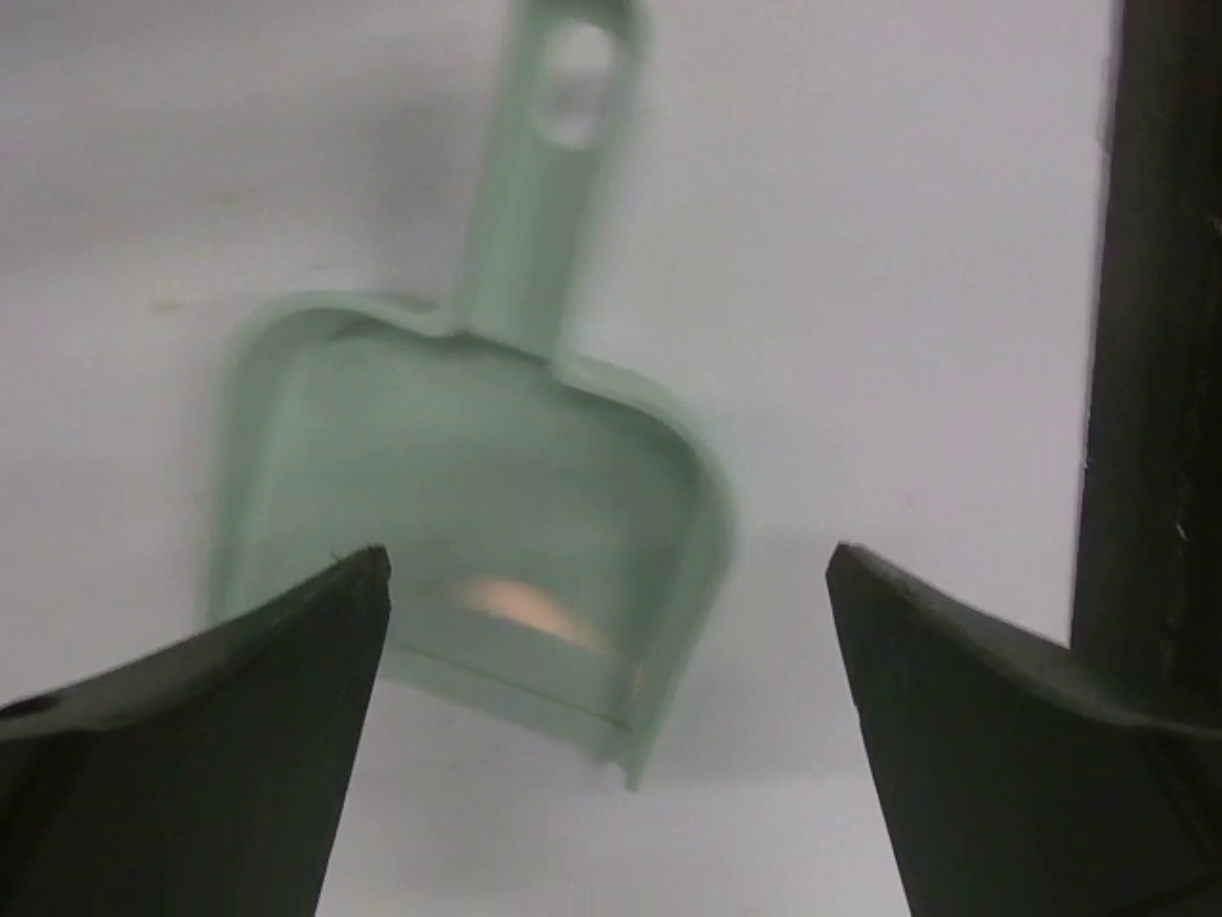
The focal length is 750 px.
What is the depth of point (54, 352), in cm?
22.2
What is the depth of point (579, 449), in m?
0.213
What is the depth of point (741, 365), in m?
0.201
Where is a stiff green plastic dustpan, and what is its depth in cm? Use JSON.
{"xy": [545, 497], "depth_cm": 21.8}
